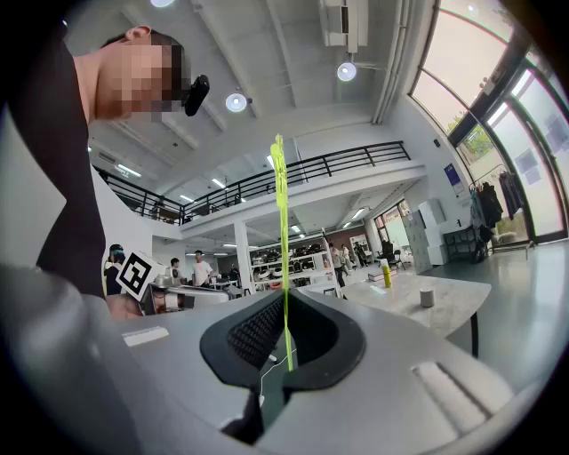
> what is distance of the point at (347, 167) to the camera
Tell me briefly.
3.22 m from the camera.
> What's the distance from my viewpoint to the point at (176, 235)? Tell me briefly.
Estimated at 3.80 m.
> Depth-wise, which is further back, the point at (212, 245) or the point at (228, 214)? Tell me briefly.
The more distant is the point at (212, 245).
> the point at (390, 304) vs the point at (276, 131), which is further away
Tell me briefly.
My answer is the point at (276, 131).
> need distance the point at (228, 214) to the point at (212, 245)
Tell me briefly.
About 2.86 m apart.
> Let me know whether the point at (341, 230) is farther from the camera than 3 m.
yep
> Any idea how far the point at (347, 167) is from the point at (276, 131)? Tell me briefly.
Around 2.75 m, point to point.
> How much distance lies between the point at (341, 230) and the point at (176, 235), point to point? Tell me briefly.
~6.91 m
